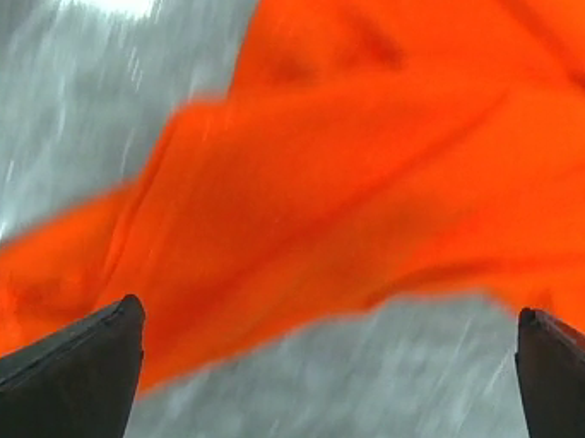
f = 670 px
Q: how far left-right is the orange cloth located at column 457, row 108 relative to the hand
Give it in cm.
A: 4.7 centimetres right
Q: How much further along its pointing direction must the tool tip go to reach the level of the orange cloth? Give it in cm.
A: about 14.0 centimetres
